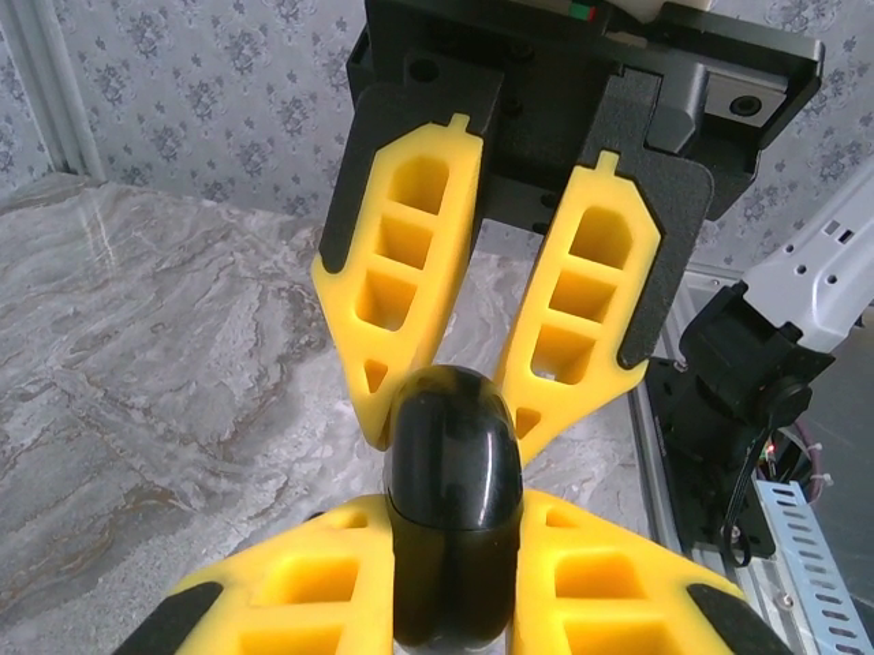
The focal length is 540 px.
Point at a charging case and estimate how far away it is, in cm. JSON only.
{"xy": [449, 438], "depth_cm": 7.9}
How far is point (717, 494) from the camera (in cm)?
41.6
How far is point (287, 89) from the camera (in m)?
0.637
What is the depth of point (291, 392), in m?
0.453
